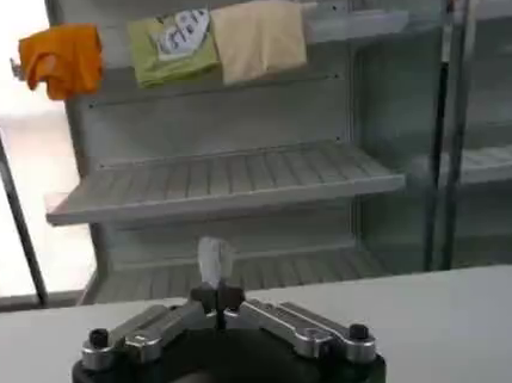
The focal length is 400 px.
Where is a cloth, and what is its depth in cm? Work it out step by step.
Pixel: (256, 26)
Endpoints: (218, 47), (302, 29)
Size in the image = √((302 - 218)² + (47 - 29)²) = 86 px
Actual size ≈ 18.5 cm
Depth = focal length · actual size / size in the image = 400 · 18.5 / 86 = 86.0 cm
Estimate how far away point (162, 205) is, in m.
0.992
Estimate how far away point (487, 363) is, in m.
0.327
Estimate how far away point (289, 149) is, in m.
1.277
